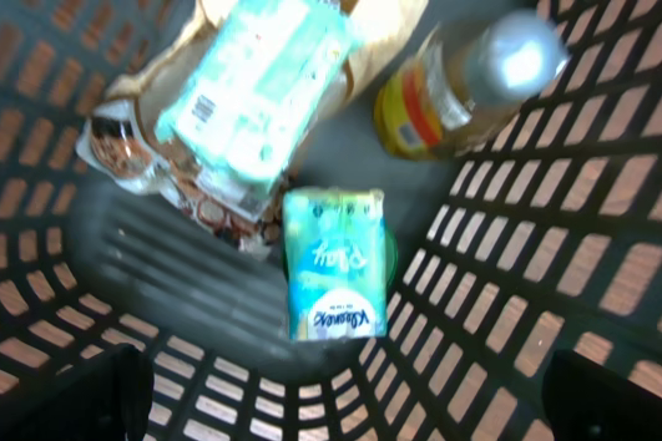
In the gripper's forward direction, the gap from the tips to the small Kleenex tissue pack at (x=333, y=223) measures 10.7 cm.
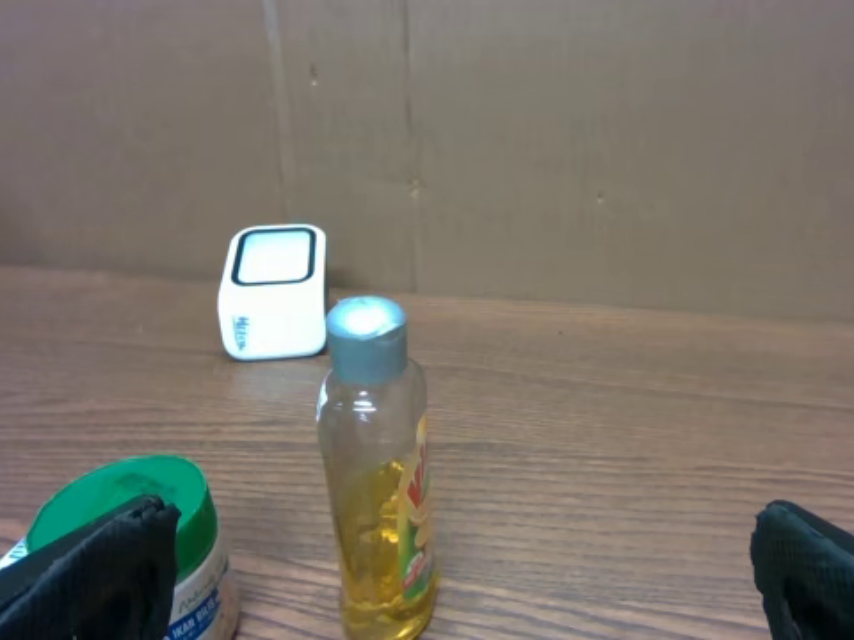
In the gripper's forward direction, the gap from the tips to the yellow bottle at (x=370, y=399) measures 12.0 cm.
